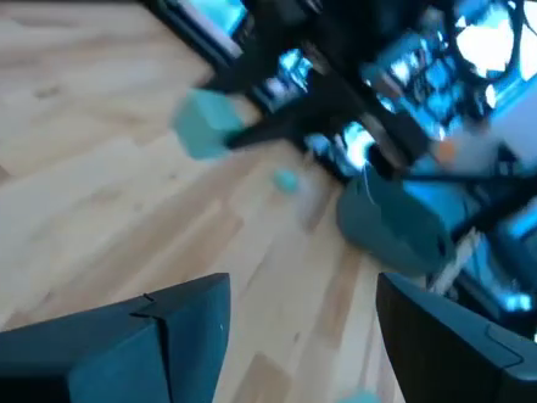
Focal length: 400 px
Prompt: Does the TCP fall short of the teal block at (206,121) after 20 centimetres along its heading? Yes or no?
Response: no

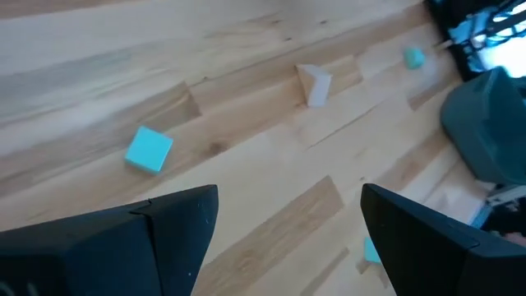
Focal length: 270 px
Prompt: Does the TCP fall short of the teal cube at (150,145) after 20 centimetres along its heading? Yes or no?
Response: no

